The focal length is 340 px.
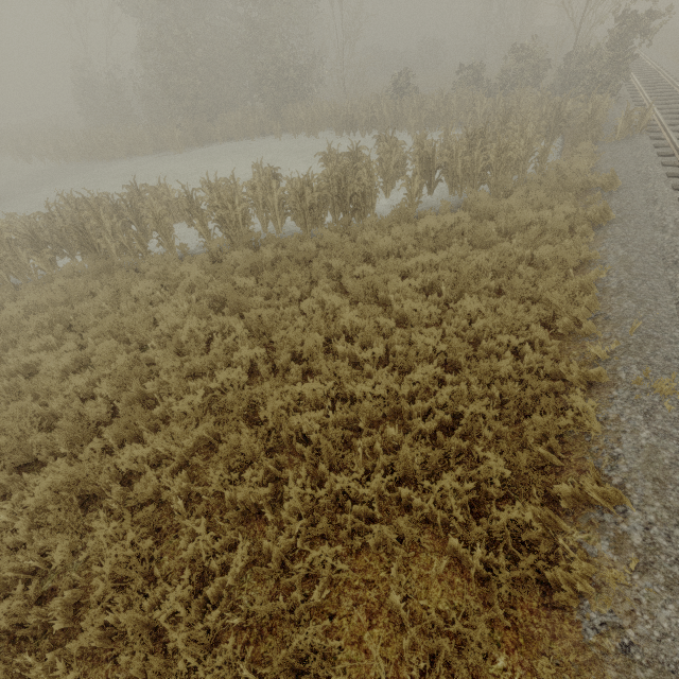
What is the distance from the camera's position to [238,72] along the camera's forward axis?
28.3 m

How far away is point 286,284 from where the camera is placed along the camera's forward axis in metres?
8.23

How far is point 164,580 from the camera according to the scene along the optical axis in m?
4.20

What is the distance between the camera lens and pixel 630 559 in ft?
11.0

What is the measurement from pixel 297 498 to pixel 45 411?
515 centimetres

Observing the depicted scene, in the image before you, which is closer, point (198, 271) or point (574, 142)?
point (198, 271)

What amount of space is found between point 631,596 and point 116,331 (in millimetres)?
9575

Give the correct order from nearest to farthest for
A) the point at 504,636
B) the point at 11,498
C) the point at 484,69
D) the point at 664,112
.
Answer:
the point at 504,636, the point at 11,498, the point at 664,112, the point at 484,69

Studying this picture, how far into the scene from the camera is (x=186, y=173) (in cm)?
2017

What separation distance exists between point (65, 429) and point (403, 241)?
843 cm

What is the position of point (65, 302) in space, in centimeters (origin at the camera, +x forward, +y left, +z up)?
(923, 746, 100)

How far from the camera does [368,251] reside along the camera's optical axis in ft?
30.1

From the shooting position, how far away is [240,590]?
403cm

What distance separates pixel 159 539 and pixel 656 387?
7190 mm

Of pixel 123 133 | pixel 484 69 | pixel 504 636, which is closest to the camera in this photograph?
pixel 504 636

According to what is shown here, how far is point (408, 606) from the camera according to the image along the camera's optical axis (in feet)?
12.2

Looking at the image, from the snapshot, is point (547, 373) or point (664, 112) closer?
point (547, 373)

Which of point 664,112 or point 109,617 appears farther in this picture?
point 664,112

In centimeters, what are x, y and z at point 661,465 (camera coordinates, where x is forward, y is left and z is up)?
(403, -382, -149)

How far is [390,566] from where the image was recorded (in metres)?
4.03

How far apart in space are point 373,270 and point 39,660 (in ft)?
26.2

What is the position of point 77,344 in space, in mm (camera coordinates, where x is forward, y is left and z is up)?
(8109, 6247, -114)

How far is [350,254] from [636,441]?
6.82 meters
